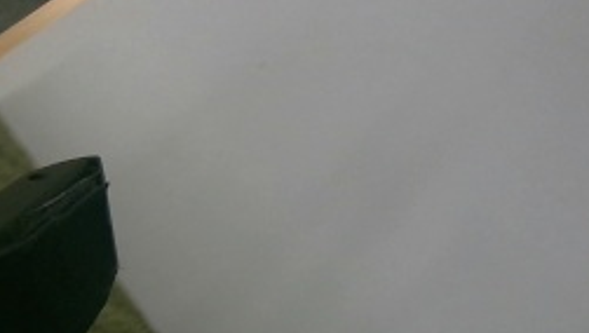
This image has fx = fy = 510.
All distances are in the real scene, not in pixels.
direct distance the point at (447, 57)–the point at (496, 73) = 2.8 centimetres
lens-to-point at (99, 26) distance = 33.0 centimetres
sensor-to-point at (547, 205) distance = 23.6 centimetres
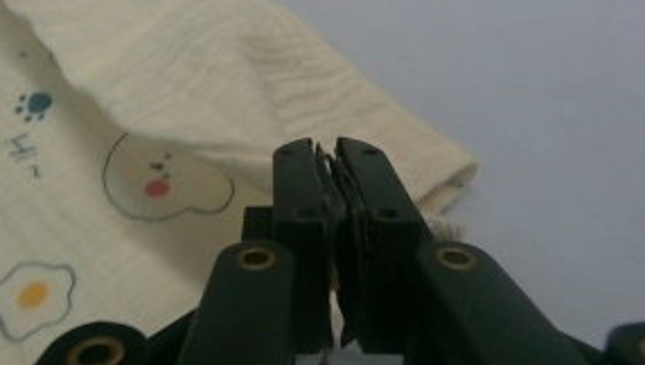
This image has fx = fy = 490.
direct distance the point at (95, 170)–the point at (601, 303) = 18.2 centimetres
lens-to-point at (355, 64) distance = 21.7 centimetres
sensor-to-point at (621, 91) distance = 20.9 centimetres
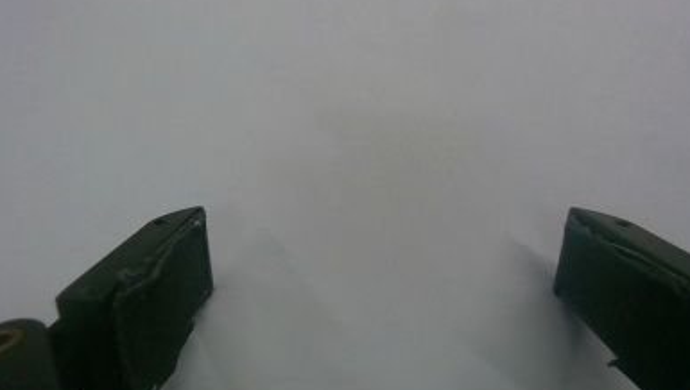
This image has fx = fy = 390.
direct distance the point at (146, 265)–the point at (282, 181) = 5.9 centimetres
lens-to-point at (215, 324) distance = 9.7 centimetres
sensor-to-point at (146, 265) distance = 6.5 centimetres
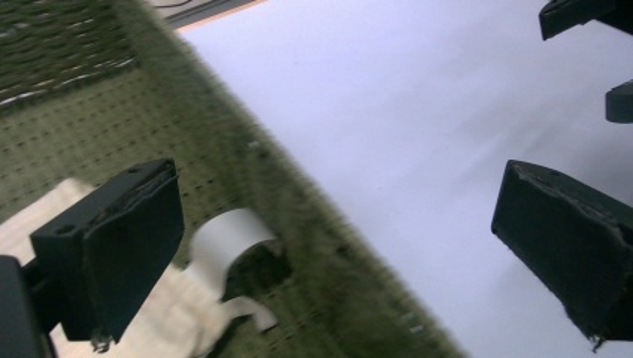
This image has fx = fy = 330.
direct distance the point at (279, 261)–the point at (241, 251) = 5.4 centimetres
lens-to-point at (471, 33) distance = 38.8 centimetres
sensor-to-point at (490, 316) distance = 20.8 centimetres
